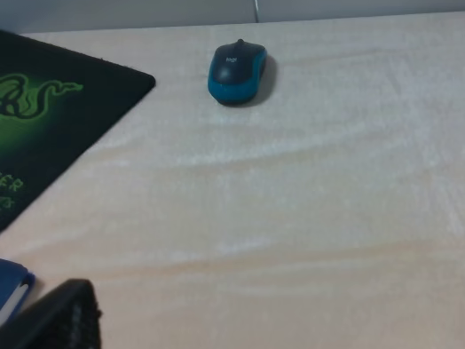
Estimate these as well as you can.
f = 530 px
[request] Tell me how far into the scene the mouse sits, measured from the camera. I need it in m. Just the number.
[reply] 0.553
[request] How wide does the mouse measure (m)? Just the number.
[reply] 0.054
